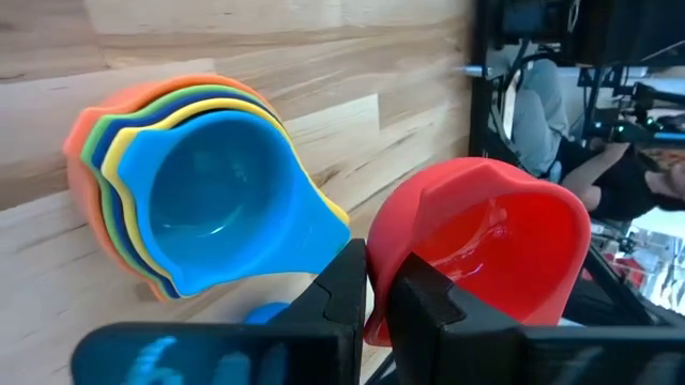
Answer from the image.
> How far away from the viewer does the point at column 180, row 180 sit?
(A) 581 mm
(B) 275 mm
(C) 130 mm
(C) 130 mm
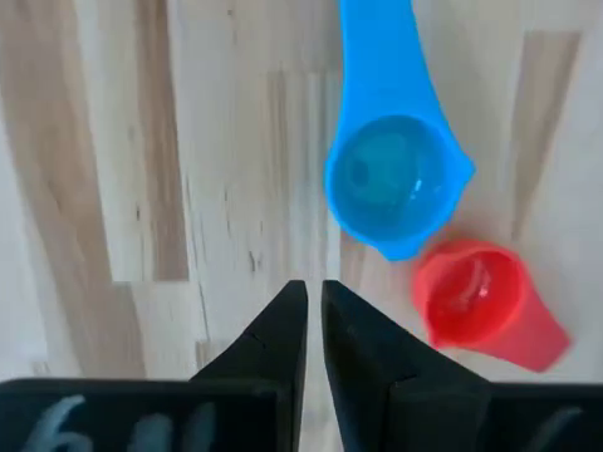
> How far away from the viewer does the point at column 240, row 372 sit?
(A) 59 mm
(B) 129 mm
(A) 59 mm
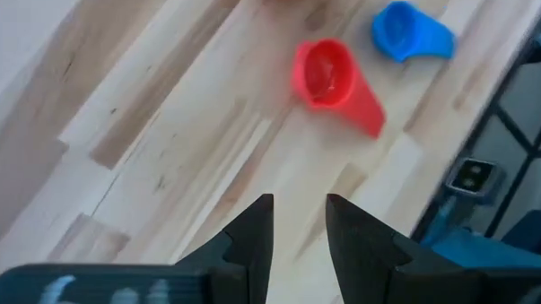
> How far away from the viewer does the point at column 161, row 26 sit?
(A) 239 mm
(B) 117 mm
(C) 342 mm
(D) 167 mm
(A) 239 mm
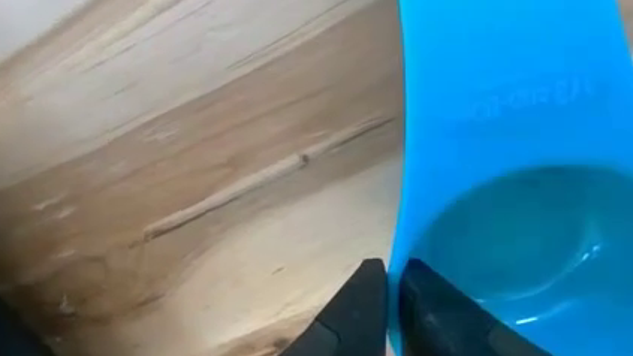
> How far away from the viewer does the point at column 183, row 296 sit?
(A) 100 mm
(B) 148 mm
(B) 148 mm
